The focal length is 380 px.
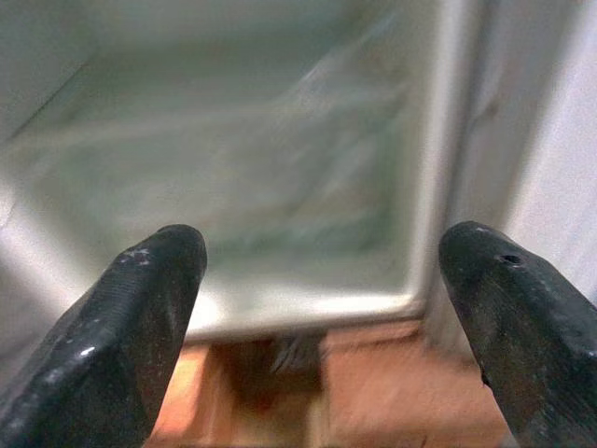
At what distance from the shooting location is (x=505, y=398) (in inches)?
2.94

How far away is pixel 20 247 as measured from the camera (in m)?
0.357

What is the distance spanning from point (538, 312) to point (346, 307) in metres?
0.402

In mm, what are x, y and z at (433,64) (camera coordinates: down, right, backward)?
(-120, 101, -284)

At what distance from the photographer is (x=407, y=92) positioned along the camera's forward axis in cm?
34.8

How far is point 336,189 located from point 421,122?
0.436 feet

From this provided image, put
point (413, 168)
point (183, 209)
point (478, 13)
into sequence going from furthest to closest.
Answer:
1. point (183, 209)
2. point (413, 168)
3. point (478, 13)

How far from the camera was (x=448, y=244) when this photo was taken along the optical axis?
0.096 meters

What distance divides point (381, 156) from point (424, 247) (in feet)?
0.354

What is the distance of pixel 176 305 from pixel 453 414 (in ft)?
1.390

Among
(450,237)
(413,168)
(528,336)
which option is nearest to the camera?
(528,336)

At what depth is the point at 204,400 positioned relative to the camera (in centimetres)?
46.0

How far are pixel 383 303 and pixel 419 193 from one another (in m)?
0.154

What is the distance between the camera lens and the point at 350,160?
40.8cm

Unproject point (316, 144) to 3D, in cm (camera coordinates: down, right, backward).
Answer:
(-8.2, 1.7, -39.1)

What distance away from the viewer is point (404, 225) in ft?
1.391

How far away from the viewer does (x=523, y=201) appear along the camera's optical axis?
243 mm

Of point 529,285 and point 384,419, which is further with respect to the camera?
point 384,419

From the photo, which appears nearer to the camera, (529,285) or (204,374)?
(529,285)

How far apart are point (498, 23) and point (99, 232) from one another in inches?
17.35

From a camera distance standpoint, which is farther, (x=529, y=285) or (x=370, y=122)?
(x=370, y=122)

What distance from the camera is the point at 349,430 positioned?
422mm

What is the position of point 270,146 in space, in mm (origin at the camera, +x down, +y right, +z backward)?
(-80, -30, -389)
